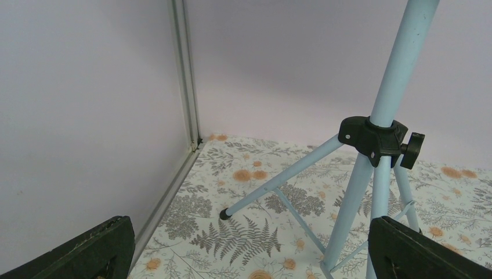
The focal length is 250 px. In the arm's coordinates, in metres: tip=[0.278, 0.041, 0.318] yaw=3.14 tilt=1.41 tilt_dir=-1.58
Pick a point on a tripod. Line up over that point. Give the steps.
Tripod: at (373, 133)
Where the gripper would land: below the picture
Offset right in the picture ≈ 0.111 m
Offset up in the picture ≈ 0.129 m
Picture right, in the arm's axes = (cos(yaw), sin(yaw)) = (cos(3.14), sin(3.14)) = (-1.000, 0.002)
Picture up, in the arm's axes = (-sin(yaw), cos(yaw)) = (-0.002, -1.000)
Move = offset right · picture right + offset up · picture up = 0.111 · (-1.000, 0.002) + 0.129 · (-0.002, -1.000) = (-0.111, -0.129) m
Goal = tip + move = (0.278, 0.041) + (-0.111, -0.129) = (0.167, -0.088) m
Length of the move = √((-0.111)² + (-0.129)²) = 0.170 m
Lined up already (within 0.02 m)? 0.170 ≥ 0.02, so no
